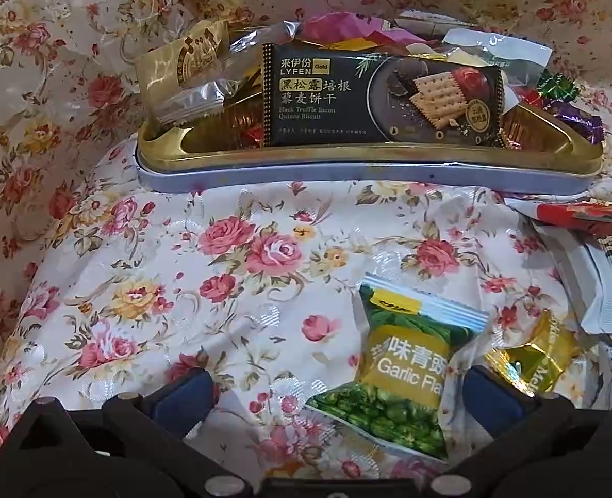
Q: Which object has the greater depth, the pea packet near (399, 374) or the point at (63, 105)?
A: The point at (63, 105).
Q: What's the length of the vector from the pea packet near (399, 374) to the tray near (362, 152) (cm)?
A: 11.7 centimetres.
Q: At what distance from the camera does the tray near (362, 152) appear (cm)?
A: 19.4 centimetres.
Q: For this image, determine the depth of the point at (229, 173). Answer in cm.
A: 20.5 centimetres.
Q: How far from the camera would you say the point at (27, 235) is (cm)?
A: 21.7 centimetres.
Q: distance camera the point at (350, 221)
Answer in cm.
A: 19.5 centimetres.
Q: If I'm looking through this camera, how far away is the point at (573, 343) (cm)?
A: 12.8 centimetres.
